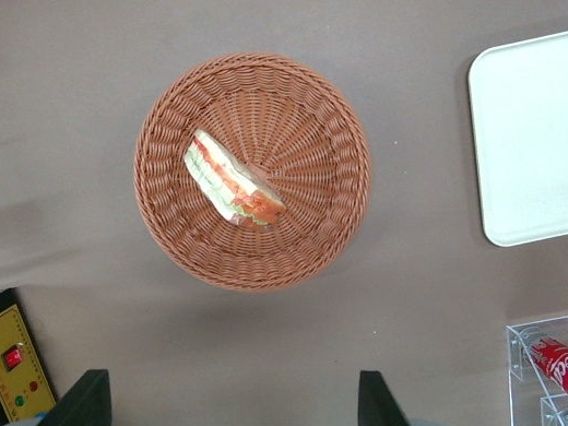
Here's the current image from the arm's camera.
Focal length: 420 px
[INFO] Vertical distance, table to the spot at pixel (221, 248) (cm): 2
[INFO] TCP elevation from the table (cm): 44
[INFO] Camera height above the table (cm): 58
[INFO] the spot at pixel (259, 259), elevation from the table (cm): 2
